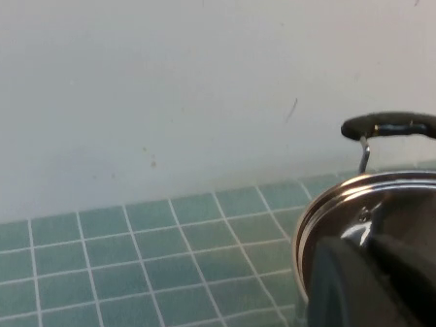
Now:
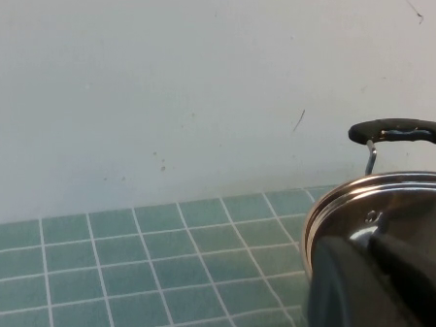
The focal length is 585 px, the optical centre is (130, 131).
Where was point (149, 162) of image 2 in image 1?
[138, 159]
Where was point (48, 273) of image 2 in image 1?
[37, 276]
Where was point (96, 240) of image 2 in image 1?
[86, 240]
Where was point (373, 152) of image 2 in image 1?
[366, 150]
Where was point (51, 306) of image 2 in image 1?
[41, 311]
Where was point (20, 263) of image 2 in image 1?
[9, 267]
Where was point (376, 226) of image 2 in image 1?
[368, 224]
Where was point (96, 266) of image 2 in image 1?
[87, 268]
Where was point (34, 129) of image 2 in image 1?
[19, 130]
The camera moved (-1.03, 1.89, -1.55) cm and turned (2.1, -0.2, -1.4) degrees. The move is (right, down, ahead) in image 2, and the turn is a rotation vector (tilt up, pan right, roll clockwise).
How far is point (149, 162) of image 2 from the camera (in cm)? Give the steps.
Match in image 1: (138, 159)
Lens distortion: small
With the camera's turn undone = (138, 159) rotated by (-2.1, 0.2, 1.4) degrees = (139, 181)
Disparity in y = 181 - 162 = 19 px
Pixels from centre = 181 - 131 = 50 px
Depth = (focal length * move down - pixels from centre * move ahead) / disparity = (585 * 1.89 - 50 * (-1.55)) / 19 = (1105.65 - (-77.5)) / 19 = 1183.15 / 19 = 62.3 cm
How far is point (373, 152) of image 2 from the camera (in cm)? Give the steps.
Match in image 1: (366, 150)
Lens distortion: small
With the camera's turn undone = (366, 150) rotated by (-2.1, 0.2, 1.4) degrees = (368, 177)
Disparity in y = 177 - 152 = 25 px
Pixels from centre = 177 - 131 = 46 px
Depth = (focal length * move down - pixels from centre * move ahead) / disparity = (585 * 1.89 - 46 * (-1.55)) / 25 = (1105.65 - (-71.3)) / 25 = 1176.95 / 25 = 47.1 cm
